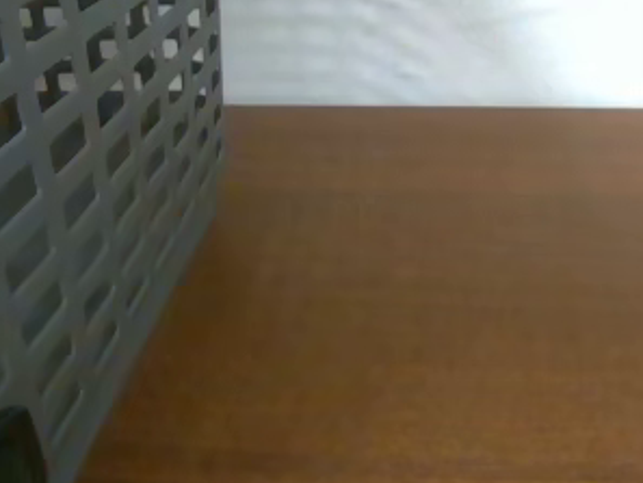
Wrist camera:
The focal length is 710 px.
Depth of the point at column 475, row 455 from the viewer?
a) 1.238 m
b) 0.301 m
c) 0.611 m
d) 0.149 m
=> b
Of the point at column 343, row 360 and the point at column 44, row 479, which has the smaller depth?
a) the point at column 343, row 360
b) the point at column 44, row 479
=> b
What's the depth of the point at column 360, row 68 in this frame?
a) 5.490 m
b) 0.628 m
c) 1.294 m
d) 2.665 m
=> b
I need to know if the point at column 98, row 53 is closer than 0.11 m to the camera.
a) Yes
b) No
=> b
